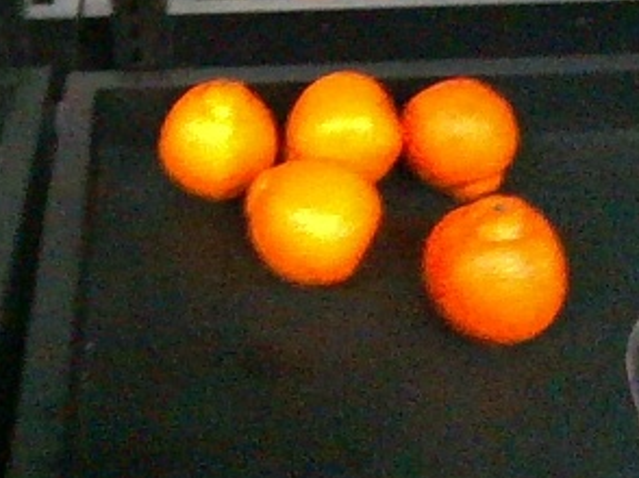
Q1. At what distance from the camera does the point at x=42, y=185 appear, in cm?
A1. About 62.0cm from the camera.

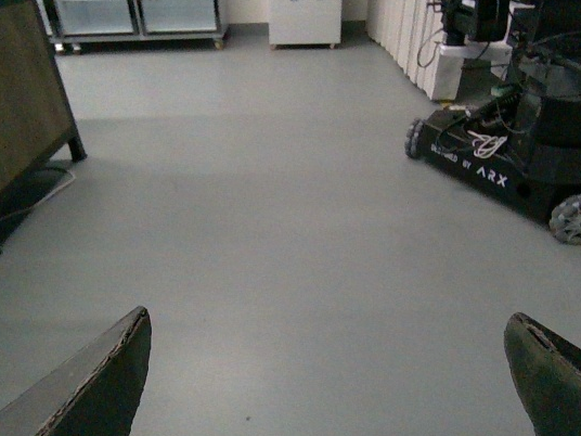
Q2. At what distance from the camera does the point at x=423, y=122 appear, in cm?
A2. About 150.3cm from the camera.

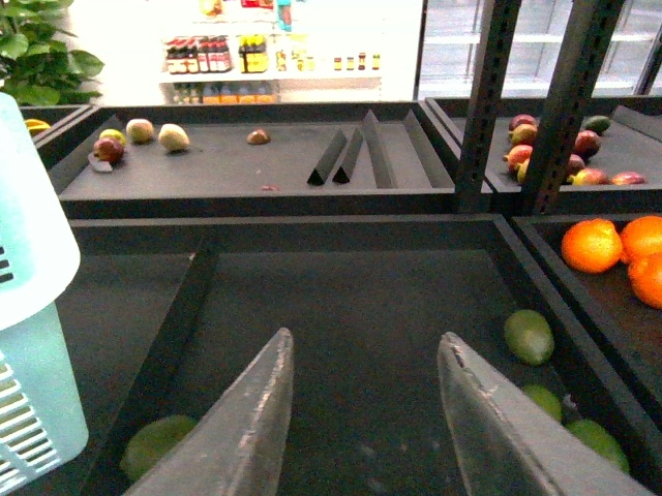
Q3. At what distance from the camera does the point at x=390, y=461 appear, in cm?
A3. About 48.4cm from the camera.

